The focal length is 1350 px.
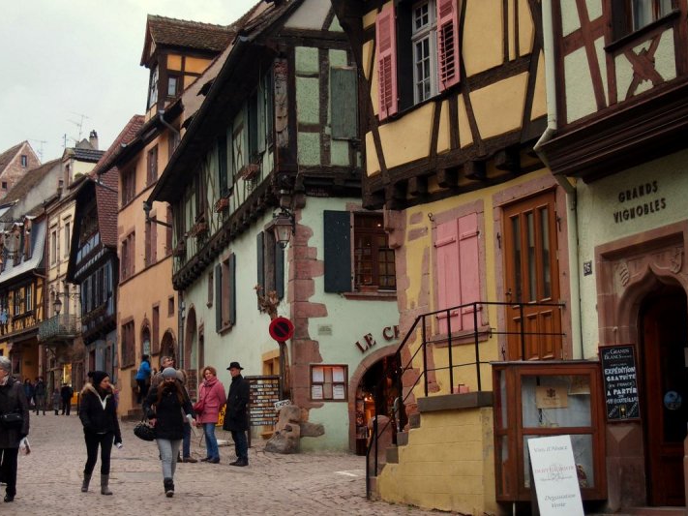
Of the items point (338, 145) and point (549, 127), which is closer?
point (549, 127)

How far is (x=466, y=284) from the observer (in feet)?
56.0

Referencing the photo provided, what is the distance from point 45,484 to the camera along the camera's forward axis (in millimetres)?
18519

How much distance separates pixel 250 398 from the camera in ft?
81.2

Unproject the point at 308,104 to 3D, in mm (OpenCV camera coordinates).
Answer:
(-691, -2969, 26058)

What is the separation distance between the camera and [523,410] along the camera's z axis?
14.0 meters

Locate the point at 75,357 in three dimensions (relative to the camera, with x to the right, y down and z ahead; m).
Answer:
(-12.39, 4.61, 62.35)

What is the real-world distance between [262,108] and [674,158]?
616 inches

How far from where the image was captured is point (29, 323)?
7201 centimetres

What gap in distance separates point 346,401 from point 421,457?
33.2 ft

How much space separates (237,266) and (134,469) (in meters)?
10.0

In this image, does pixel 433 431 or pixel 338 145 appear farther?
pixel 338 145

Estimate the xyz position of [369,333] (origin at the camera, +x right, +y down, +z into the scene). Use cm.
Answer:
(48, 144, 2582)

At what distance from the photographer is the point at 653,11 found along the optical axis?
13177 mm

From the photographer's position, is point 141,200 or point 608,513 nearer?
point 608,513

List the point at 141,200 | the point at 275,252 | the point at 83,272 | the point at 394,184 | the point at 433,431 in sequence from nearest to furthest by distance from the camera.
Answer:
the point at 433,431 < the point at 394,184 < the point at 275,252 < the point at 141,200 < the point at 83,272

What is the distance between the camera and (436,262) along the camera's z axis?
17821 mm

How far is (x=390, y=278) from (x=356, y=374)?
2036mm

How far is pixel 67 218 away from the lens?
65.7m

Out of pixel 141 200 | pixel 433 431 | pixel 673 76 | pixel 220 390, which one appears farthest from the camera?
pixel 141 200

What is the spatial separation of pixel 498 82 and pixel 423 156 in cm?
188

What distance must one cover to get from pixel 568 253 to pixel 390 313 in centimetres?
1129

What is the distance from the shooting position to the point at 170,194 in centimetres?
3962
